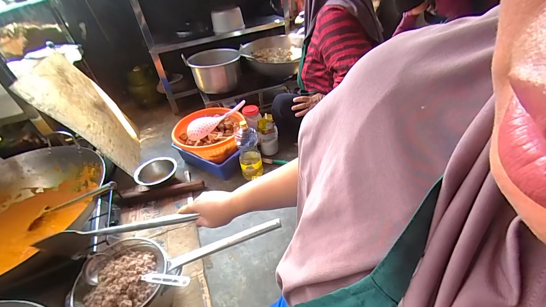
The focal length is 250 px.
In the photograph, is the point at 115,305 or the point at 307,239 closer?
the point at 307,239

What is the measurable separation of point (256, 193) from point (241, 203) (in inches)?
1.47

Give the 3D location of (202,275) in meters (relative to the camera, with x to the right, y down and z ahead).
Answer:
(-0.249, 0.431, 0.882)

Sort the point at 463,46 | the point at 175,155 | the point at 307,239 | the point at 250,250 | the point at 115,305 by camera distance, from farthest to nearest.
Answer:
the point at 175,155 > the point at 250,250 > the point at 115,305 > the point at 307,239 > the point at 463,46

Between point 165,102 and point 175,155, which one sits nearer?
point 175,155

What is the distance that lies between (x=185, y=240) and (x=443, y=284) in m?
1.008

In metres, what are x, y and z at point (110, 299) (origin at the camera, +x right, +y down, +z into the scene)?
(-0.451, 0.405, 0.696)

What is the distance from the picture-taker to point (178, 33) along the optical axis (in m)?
1.737

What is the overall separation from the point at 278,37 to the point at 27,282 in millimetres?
1795

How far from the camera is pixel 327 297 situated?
7.26 inches

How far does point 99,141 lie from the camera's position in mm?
1162

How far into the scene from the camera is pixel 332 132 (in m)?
0.232

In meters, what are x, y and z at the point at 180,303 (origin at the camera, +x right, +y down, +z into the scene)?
(-0.304, 0.493, 0.821)

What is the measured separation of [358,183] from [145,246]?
0.881m

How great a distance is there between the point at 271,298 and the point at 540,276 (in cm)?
82.7

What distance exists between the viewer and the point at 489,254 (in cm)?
12.2

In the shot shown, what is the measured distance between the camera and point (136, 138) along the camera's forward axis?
1564 mm

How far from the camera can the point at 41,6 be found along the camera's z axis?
140.6cm

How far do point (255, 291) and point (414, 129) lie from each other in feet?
2.741

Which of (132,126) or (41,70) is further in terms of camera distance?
(132,126)

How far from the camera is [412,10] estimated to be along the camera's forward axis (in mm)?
1614

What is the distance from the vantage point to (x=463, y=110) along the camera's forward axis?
0.148m

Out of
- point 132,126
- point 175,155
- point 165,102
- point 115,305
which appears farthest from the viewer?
point 165,102
